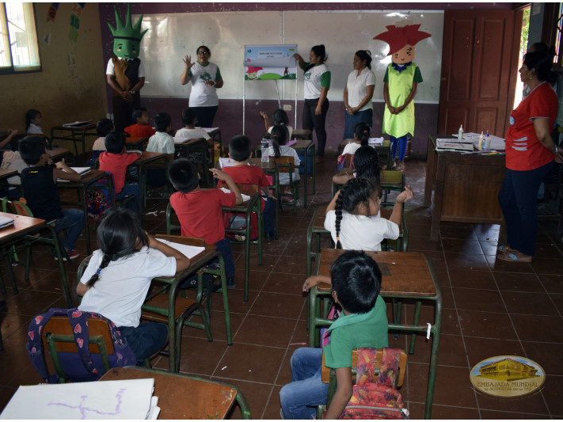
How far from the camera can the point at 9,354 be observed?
271cm

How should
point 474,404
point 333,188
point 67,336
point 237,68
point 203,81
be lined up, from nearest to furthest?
point 67,336
point 474,404
point 333,188
point 203,81
point 237,68

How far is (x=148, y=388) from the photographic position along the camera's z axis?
4.10 ft

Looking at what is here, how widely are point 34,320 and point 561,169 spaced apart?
435cm

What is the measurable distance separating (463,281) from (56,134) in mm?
6366

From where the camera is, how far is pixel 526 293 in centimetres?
333

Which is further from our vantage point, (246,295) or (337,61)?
(337,61)

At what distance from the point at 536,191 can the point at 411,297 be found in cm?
230

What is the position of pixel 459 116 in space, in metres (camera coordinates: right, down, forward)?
(2.72, -1.44, 7.29)

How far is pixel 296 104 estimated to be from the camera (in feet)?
26.5

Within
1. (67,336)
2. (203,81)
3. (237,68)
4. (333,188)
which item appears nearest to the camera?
(67,336)

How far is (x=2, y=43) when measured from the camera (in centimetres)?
642

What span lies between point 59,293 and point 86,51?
5890 millimetres

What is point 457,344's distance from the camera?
2.75 m

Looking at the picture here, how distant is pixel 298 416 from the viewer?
1824 mm

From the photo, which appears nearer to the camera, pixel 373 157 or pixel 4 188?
pixel 373 157

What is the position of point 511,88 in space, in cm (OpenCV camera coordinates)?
(344, -184, 714)

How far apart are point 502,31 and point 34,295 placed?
6.87 m

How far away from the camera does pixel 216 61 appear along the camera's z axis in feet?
27.1

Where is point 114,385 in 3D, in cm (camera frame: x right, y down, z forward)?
(-44, 46, 126)

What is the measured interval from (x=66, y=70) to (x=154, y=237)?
621 cm

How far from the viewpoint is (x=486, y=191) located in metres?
4.19
